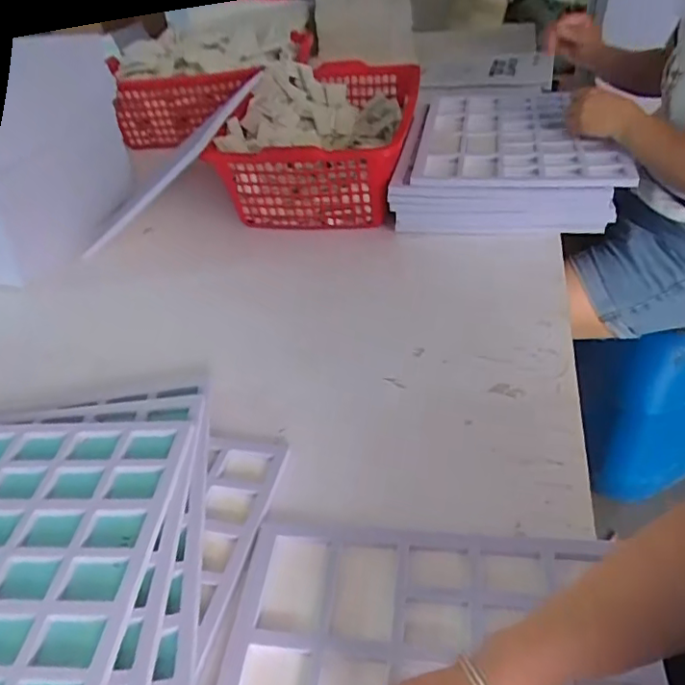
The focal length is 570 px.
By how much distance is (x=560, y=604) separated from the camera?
359mm

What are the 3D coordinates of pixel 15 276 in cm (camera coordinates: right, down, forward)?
(-53.2, -10.7, 92.7)

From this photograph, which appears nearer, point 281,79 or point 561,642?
point 561,642

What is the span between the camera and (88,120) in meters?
1.015

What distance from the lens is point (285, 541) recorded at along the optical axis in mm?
562

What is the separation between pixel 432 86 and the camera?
145.9 centimetres

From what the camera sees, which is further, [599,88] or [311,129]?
[311,129]

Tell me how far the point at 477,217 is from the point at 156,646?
0.736 metres

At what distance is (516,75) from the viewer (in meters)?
1.493

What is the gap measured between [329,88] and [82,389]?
816 mm

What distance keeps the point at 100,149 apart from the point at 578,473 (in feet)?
3.203

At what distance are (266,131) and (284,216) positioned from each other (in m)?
0.171

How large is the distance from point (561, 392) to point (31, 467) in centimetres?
60.3

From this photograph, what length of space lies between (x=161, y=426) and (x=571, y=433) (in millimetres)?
457

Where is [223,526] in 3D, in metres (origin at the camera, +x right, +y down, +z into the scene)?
(-0.122, 0.189, 0.584)

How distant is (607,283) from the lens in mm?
952

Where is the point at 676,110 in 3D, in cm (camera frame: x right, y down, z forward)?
(50.8, -35.3, 86.4)

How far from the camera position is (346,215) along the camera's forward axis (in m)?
1.007

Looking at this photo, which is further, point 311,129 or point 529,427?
point 311,129

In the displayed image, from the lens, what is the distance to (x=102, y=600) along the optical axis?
489 mm

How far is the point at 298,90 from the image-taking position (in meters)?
1.174

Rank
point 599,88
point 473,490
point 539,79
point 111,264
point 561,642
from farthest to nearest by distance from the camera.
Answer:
point 539,79
point 111,264
point 599,88
point 473,490
point 561,642

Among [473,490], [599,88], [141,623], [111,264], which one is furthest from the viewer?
[111,264]
